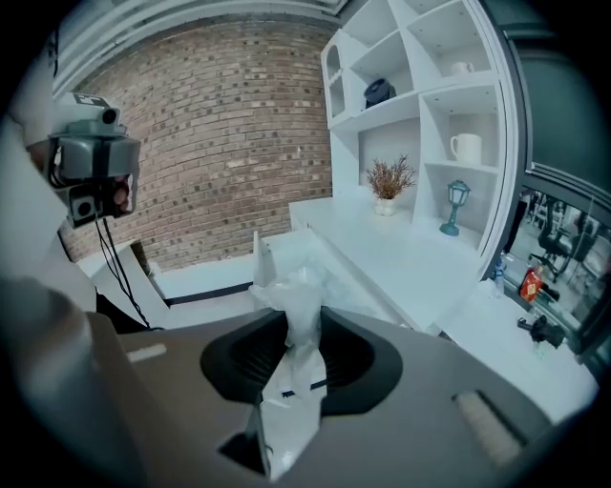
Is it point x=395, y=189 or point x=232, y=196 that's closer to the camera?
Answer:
It's point x=395, y=189.
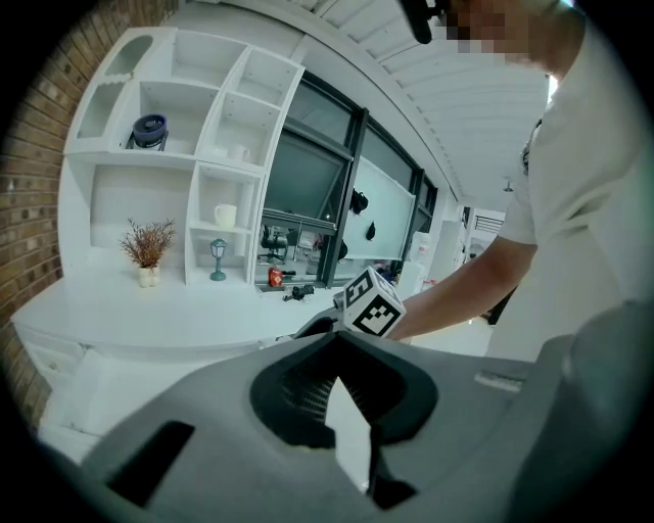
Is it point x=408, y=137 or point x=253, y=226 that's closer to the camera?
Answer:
It's point x=253, y=226.
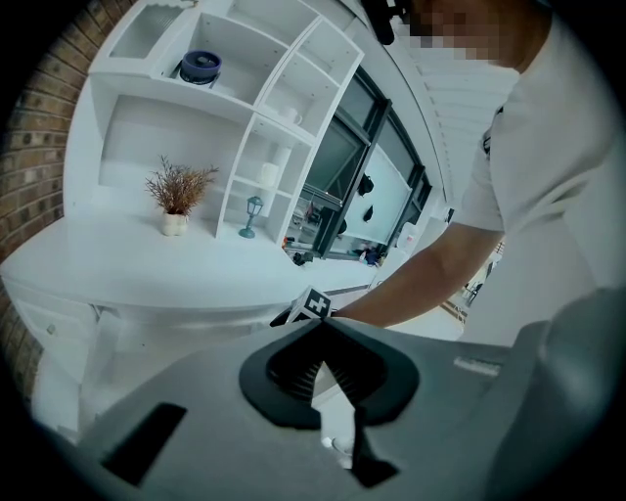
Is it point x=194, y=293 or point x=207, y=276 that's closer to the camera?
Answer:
It's point x=194, y=293.
